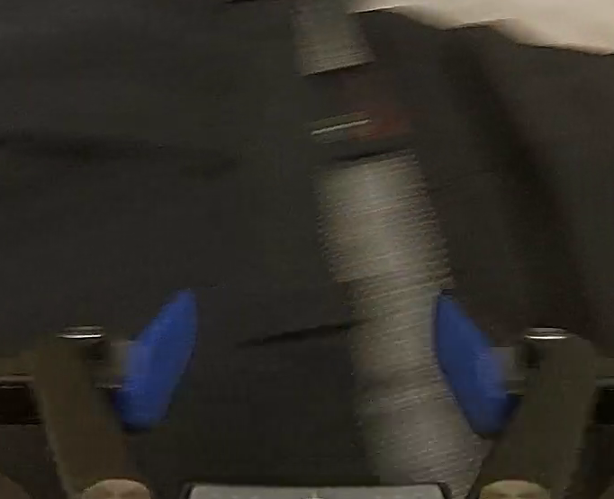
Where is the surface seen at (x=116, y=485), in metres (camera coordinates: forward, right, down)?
(0.068, -0.020, 0.026)

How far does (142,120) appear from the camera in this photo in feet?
0.849

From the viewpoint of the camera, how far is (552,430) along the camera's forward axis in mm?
76

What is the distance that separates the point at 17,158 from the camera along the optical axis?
243mm

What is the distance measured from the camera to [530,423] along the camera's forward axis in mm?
78

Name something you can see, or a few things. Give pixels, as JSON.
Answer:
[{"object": "black garment", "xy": [161, 170]}, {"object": "grey mesh lining strip", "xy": [377, 251]}]

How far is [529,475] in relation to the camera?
0.227 ft

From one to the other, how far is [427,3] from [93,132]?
22.7 centimetres

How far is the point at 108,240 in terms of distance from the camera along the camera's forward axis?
0.230 m

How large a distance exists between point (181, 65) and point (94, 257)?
0.105 metres

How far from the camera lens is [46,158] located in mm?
244

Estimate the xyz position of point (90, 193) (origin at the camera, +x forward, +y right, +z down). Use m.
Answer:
(0.241, -0.081, -0.019)

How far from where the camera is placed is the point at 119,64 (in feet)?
0.913
